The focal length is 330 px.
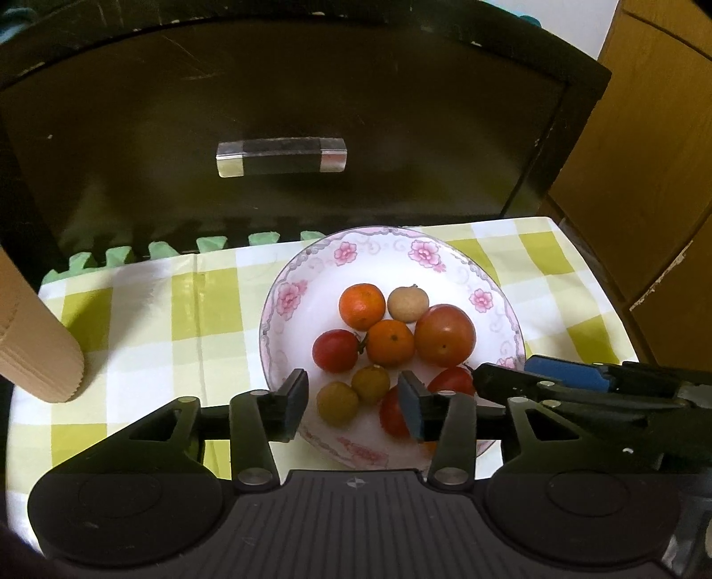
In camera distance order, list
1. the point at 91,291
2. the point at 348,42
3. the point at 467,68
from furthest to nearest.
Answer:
the point at 91,291, the point at 467,68, the point at 348,42

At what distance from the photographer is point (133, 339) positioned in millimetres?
204

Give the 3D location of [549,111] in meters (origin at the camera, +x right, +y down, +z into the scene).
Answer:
(0.166, -0.163, 0.216)

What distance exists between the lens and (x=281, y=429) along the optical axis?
104 mm

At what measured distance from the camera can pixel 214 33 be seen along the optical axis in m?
0.132

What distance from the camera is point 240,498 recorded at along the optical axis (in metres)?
0.053

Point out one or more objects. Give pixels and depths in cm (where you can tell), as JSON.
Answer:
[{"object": "big tomato", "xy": [445, 333], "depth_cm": 20.2}, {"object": "tan longan", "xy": [407, 304], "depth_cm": 22.4}, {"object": "ribbed tan cylinder", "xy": [31, 343]}, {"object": "white floral plate", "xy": [311, 285], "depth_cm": 23.4}, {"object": "metal drawer handle", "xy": [281, 157], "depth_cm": 20.2}]

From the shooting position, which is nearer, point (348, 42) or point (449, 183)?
point (348, 42)

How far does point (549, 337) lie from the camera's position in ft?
0.857

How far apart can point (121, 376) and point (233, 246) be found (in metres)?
0.144

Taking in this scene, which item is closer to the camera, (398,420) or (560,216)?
(398,420)

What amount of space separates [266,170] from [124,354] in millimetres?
166

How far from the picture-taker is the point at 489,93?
200mm

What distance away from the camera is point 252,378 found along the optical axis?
0.209m

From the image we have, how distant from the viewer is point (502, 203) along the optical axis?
0.305 meters

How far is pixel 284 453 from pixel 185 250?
0.189m

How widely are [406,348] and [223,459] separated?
13.5 cm

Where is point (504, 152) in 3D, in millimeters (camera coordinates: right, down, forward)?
(131, -131, 251)
